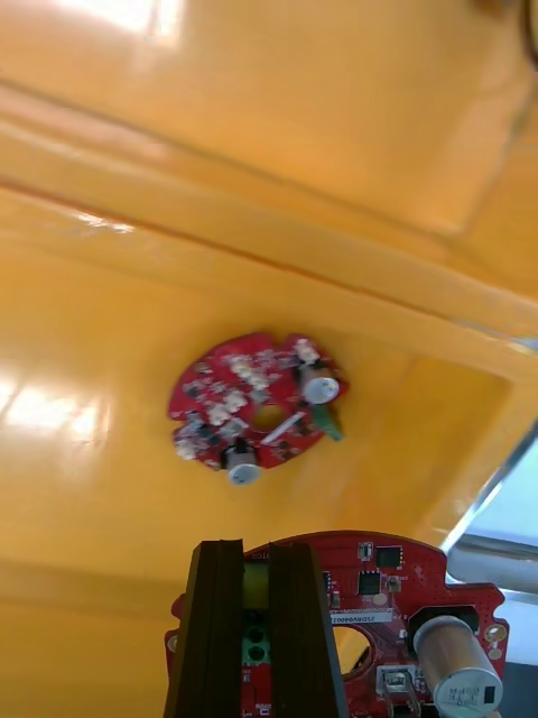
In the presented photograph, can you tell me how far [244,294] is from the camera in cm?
14.1

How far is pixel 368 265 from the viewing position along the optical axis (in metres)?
0.140

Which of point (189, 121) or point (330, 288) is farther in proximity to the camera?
point (189, 121)

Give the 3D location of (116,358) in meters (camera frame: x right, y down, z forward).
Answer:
(-0.070, 0.005, 0.217)

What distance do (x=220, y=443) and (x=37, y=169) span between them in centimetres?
15.8

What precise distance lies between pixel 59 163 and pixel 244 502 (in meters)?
0.214

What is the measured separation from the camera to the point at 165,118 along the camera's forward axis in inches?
6.78

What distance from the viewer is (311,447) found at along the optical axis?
0.256m

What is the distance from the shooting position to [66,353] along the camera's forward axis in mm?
214

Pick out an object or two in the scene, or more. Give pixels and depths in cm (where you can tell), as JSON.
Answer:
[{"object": "round red circuit board", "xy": [380, 585]}, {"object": "yellow bin", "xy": [111, 279], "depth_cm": 19.9}]

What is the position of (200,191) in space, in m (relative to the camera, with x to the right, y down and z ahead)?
(-0.017, -0.045, 0.126)

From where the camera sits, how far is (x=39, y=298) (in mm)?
200

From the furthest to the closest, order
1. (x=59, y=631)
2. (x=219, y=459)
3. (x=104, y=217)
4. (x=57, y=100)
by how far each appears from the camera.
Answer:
(x=59, y=631), (x=219, y=459), (x=57, y=100), (x=104, y=217)

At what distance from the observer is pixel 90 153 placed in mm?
119

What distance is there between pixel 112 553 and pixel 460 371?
9.31 inches

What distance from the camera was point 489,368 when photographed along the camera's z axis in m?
0.161

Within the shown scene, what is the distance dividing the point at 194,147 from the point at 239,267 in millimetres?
73

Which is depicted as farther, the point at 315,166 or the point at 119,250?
the point at 315,166
